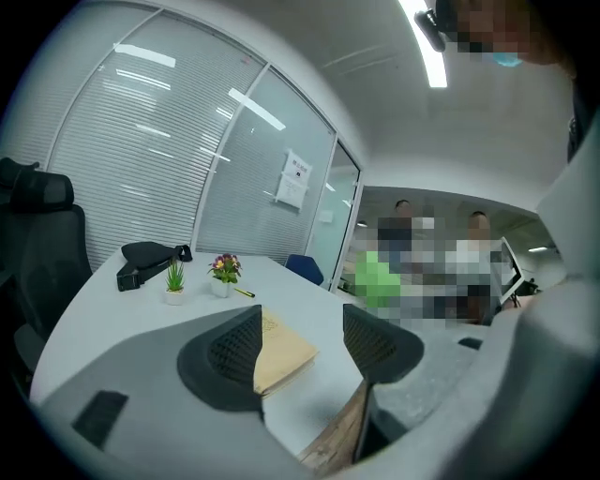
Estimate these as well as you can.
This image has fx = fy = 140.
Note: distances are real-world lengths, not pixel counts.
What is the direct line distance between the spot at pixel (x=262, y=253) and the spot at pixel (x=288, y=340)?
Answer:
953 millimeters.
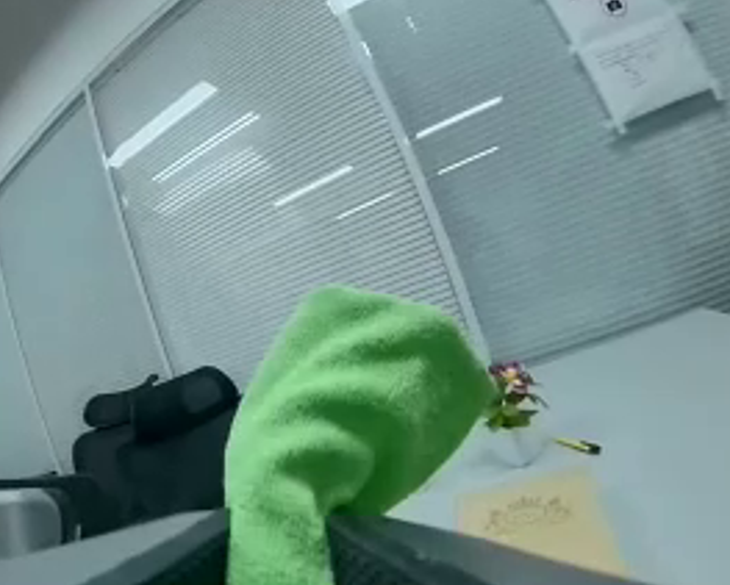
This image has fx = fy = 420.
What is the direct line distance between the spot at pixel (x=517, y=519) and the spot at pixel (x=534, y=162)?
Answer:
930 millimeters.
